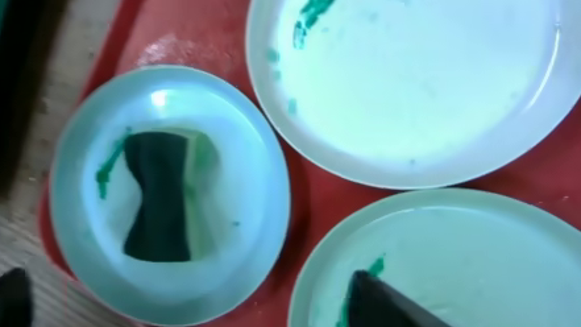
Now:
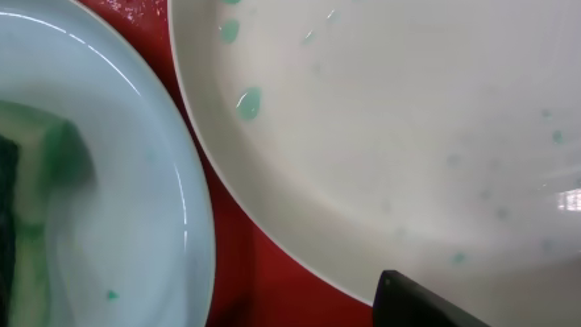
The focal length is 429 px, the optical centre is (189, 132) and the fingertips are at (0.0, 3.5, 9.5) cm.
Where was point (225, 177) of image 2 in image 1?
[290, 141]
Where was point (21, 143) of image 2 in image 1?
[188, 137]
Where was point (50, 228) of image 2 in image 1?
[198, 191]
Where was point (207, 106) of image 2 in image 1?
[273, 110]
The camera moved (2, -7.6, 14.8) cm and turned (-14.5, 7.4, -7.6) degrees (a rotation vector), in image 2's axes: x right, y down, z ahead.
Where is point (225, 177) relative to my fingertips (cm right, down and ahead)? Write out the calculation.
Match in image 1: (290, 141)
Lens distortion: small
Without the rotation = (290, 141) rotated by (14.5, -7.4, 7.6) degrees = (240, 42)
Shift in y = 42 − 177 = -135 px
Pixels from centre = 42 − 132 = -90 px
Depth = (focal length × move down − pixels from centre × move ahead) / shift = (429 × (-7.6) − (-90) × 14.8) / (-135) = (-3260.4 − (-1332)) / (-135) = -1928.4 / (-135) = 14.3 cm
Right of the camera = (x − centre x) × depth / focal length = (225 − 189) × 14.3 / 429 = 1.2 cm
Down from the camera = (y − centre y) × depth / focal length = (177 − 132) × 14.3 / 429 = 1.5 cm
From the fingertips = (right, down, depth) − fingertips = (1.2, 1.5, 14.3) − (0.0, 3.5, 9.5) = (1.2, -2.0, 4.8) cm
Would the fingertips close on that exact spot? no
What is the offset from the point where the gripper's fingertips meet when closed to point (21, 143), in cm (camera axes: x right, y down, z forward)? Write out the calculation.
Match in image 1: (188, 137)
Lens distortion: small
Without the rotation = (188, 137) rotated by (14.5, -7.4, 7.6) degrees = (138, 22)
Shift in y = 22 − 143 = -121 px
Pixels from centre = 22 − 132 = -110 px
Depth = (focal length × move down − pixels from centre × move ahead) / shift = (429 × (-7.6) − (-110) × 14.8) / (-121) = (-3260.4 − (-1628)) / (-121) = -1632.4 / (-121) = 13.5 cm
Right of the camera = (x − centre x) × depth / focal length = (21 − 189) × 13.5 / 429 = -5.3 cm
Down from the camera = (y − centre y) × depth / focal length = (143 − 132) × 13.5 / 429 = 0.3 cm
From the fingertips = (right, down, depth) − fingertips = (-5.3, 0.3, 13.5) − (0.0, 3.5, 9.5) = (-5.3, -3.2, 4.0) cm
Would the fingertips close on that exact spot? no
